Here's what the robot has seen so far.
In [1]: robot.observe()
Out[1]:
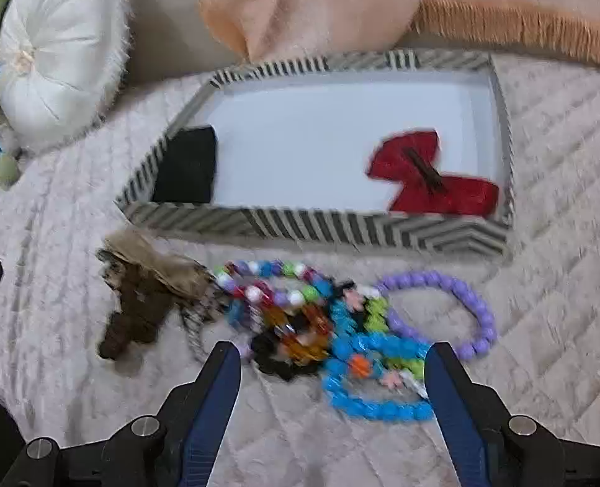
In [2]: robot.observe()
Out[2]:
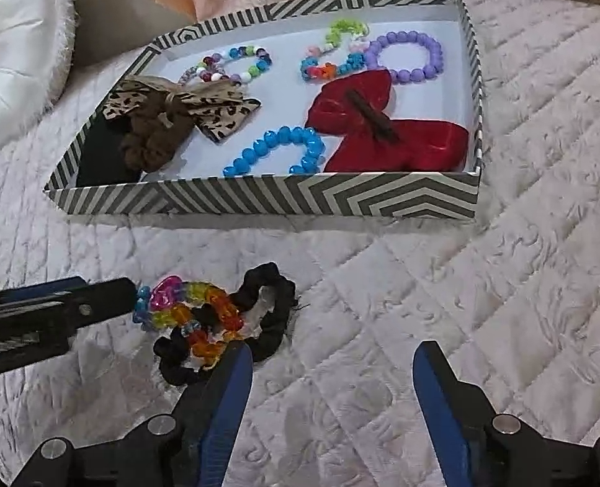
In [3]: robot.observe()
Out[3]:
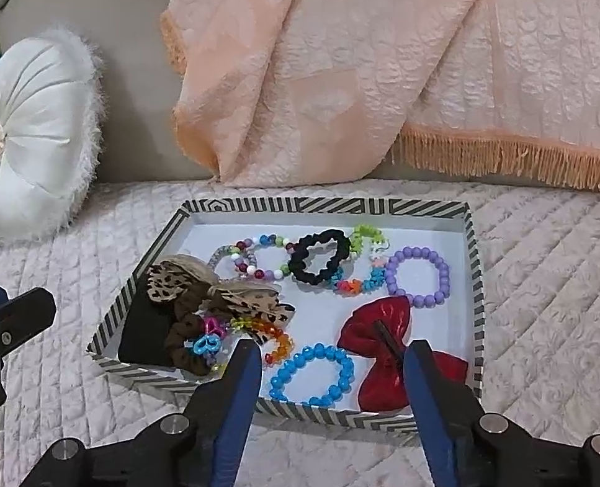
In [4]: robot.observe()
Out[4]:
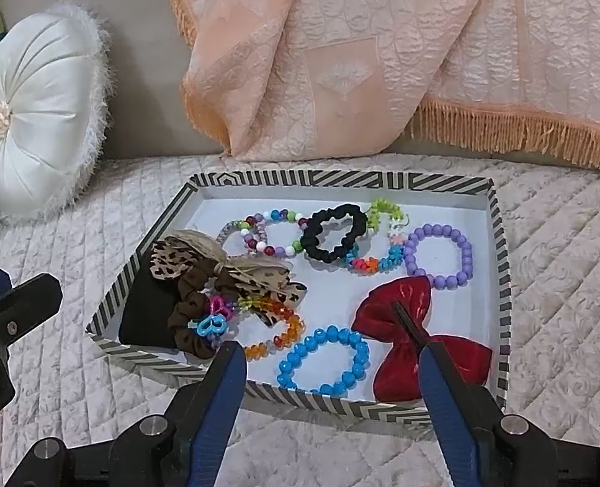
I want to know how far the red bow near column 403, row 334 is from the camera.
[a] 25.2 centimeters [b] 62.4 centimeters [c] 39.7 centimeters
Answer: [a]
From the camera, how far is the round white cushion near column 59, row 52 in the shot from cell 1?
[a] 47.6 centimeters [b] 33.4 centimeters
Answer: [a]
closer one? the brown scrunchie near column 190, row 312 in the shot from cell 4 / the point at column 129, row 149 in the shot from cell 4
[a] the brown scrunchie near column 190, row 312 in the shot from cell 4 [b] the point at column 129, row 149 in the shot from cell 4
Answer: [a]
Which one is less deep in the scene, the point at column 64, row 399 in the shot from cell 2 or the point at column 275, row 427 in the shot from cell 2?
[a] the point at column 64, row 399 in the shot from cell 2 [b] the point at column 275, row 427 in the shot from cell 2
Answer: [b]
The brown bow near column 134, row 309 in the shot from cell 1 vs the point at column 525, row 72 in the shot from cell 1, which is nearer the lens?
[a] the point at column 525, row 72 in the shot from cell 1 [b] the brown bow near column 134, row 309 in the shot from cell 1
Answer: [b]
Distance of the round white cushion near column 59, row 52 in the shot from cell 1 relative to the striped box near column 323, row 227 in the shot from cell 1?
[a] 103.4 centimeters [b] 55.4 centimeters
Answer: [b]
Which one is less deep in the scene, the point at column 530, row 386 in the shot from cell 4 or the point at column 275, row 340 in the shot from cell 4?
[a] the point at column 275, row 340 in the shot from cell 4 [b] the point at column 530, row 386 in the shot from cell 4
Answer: [b]
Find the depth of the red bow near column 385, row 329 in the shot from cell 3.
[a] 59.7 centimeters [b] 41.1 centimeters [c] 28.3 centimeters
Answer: [c]
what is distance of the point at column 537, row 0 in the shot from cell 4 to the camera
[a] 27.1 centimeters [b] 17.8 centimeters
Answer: [a]
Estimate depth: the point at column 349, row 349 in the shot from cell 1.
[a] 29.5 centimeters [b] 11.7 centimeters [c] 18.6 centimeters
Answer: [c]
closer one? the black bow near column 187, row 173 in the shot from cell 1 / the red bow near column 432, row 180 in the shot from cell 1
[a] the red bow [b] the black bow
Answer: [a]
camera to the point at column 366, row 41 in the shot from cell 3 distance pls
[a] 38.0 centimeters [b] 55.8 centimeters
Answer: [a]
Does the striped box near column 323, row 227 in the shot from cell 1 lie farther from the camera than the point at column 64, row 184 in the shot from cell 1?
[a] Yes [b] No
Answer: [b]
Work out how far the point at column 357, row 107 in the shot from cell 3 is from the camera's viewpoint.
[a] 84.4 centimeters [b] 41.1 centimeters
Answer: [b]
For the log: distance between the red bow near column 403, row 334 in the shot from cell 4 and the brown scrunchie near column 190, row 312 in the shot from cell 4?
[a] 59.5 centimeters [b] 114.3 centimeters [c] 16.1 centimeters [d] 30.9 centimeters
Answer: [c]
